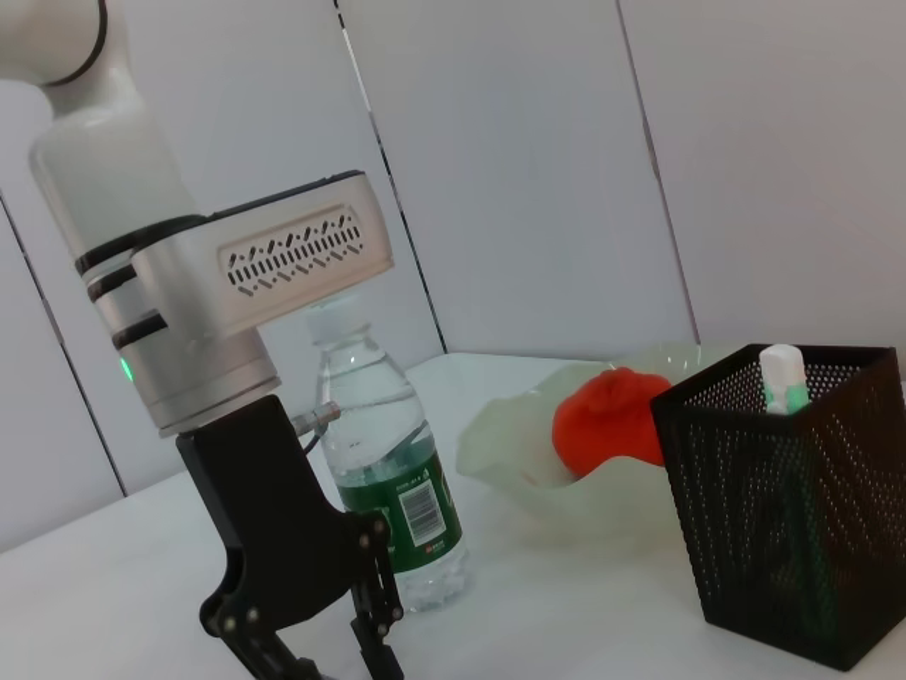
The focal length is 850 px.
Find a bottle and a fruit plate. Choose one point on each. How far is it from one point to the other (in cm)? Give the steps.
Bottle: pixel (378, 446), depth ~ 45.4 cm
Fruit plate: pixel (640, 503), depth ~ 46.0 cm
Offset in the image plane ~ 14.3 cm
Depth offset = 46.0 - 45.4 = 0.6 cm
Total distance = sqrt(offset in the image plane**2 + depth offset**2) = sqrt(14.3**2 + 0.6**2) = 14.3 cm
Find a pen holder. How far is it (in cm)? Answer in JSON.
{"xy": [790, 502], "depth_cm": 32.8}
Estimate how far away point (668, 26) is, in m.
0.653
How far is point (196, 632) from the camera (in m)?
0.537
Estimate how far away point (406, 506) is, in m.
0.458
